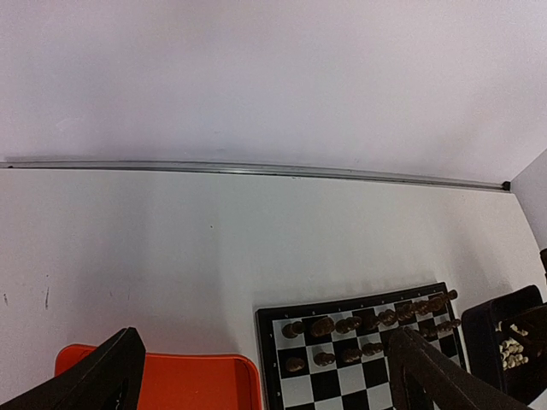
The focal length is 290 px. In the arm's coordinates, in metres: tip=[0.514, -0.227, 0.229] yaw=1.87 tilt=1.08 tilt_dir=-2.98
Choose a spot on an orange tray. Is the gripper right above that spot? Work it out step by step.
Orange tray: at (223, 382)
Going straight down, the gripper lands at: (213, 369)
Error right in the image ≈ 0.011 m
Error up in the image ≈ -0.013 m
Image right, in the arm's axes = (cos(yaw), sin(yaw)) = (cos(1.87), sin(1.87)) = (-0.295, 0.956)
Image up, in the arm's axes = (-sin(yaw), cos(yaw)) = (-0.956, -0.295)
Move = error right × image right + error up × image up = 0.011 × (-0.295, 0.956) + (-0.013) × (-0.956, -0.295) = (0.009, 0.014) m
Target = tip + move = (0.514, -0.227) + (0.009, 0.014) = (0.523, -0.213) m
Distance to move = √(0.009² + 0.014²) = 0.017 m
Lined up (within 0.02 m)? 0.017 < 0.02, so yes
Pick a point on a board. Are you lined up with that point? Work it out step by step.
Board: at (337, 386)
Going straight down, the gripper lands at: (213, 369)
Error right in the image ≈ 0.130 m
Error up in the image ≈ -0.020 m
Image right, in the arm's axes = (cos(yaw), sin(yaw)) = (cos(1.87), sin(1.87)) = (-0.295, 0.956)
Image up, in the arm's axes = (-sin(yaw), cos(yaw)) = (-0.956, -0.295)
Move = error right × image right + error up × image up = 0.130 × (-0.295, 0.956) + (-0.020) × (-0.956, -0.295) = (-0.019, 0.130) m
Target = tip + move = (0.514, -0.227) + (-0.019, 0.130) = (0.495, -0.097) m
Distance to move = √((-0.019)² + 0.130²) = 0.131 m
Lined up (within 0.02 m)? 0.131 ≥ 0.02, so no
